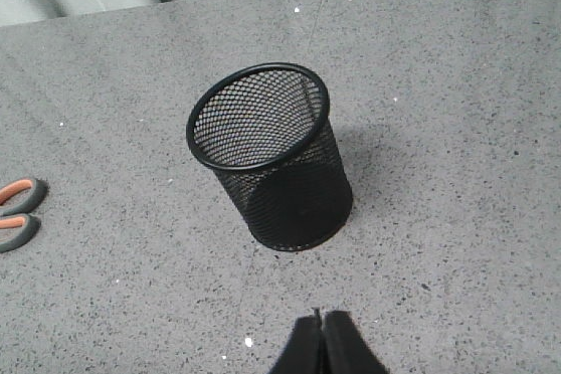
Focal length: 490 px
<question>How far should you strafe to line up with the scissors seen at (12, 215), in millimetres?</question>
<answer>Left: 265 mm</answer>
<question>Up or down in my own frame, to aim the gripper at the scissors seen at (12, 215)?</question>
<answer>Down</answer>
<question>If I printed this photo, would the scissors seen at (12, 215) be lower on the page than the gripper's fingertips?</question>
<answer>No</answer>
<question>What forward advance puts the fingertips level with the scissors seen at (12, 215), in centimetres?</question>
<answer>30.8 cm</answer>
